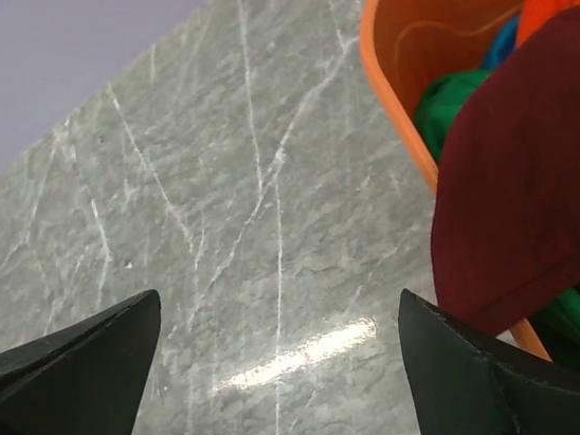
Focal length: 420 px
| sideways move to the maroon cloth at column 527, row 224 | 111 mm right. |
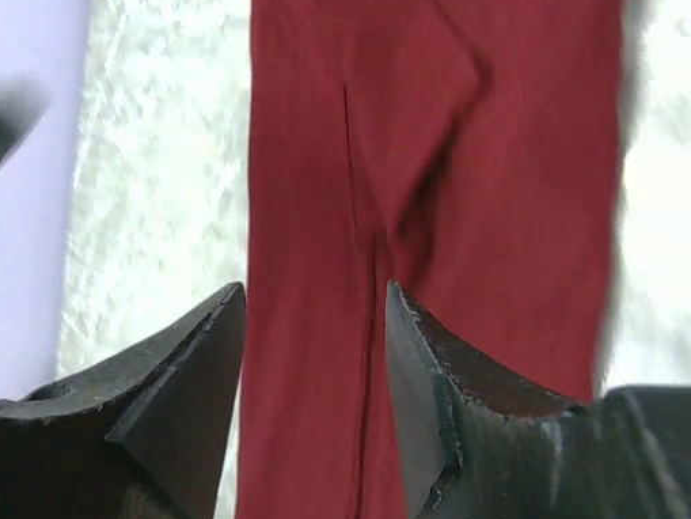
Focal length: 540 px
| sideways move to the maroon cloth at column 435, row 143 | 56 mm right. |
